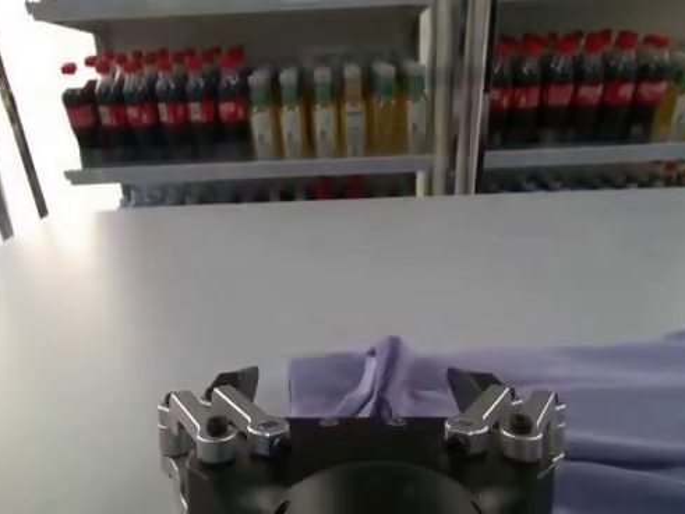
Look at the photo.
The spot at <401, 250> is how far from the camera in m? 0.461 meters
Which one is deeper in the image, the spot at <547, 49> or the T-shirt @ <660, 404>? the spot at <547, 49>
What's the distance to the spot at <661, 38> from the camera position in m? 1.062 meters
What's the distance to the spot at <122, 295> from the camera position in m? 0.393 meters
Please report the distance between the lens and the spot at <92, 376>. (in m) 0.300 meters
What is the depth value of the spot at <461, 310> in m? 0.364 meters
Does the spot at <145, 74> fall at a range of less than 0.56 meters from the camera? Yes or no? no
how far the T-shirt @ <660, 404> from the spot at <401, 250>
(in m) 0.248 meters
